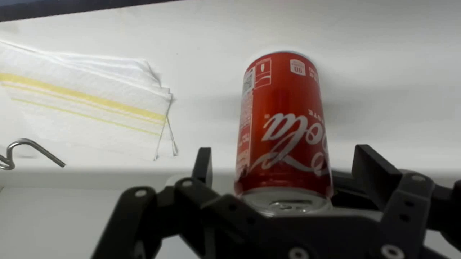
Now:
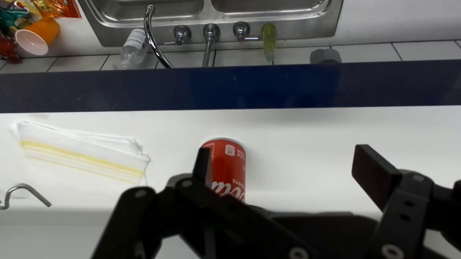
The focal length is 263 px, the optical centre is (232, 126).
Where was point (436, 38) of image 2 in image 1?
out of view
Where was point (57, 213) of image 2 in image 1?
[74, 174]
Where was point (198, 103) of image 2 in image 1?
out of view
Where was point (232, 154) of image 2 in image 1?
[303, 73]
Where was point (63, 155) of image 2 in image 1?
[57, 95]
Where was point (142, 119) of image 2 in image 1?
[154, 22]
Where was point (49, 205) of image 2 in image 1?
[62, 165]
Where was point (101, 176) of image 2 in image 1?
[112, 126]
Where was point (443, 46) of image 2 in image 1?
out of view
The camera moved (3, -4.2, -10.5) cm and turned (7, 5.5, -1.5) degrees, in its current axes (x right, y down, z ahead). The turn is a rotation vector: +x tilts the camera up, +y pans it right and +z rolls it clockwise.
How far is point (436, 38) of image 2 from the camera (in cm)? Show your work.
Match in image 1: out of view, so can't triangulate
Depth by eye ≈ 89.5 cm
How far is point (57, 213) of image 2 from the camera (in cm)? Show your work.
Match in image 1: (74, 174)
Lens distortion: small
Without the rotation = (74, 174) rotated by (-7, -5.5, 1.5) degrees = (30, 208)
Disparity in x = 30 - 57 = -27 px
Pixels from centre = 30 - 232 = -202 px
Depth = (focal length * move right - pixels from centre * move ahead) / disparity = (263 * 3 - (-202) * (-10.5)) / (-27) = (789 - 2121) / (-27) = -1332 / (-27) = 49.3 cm
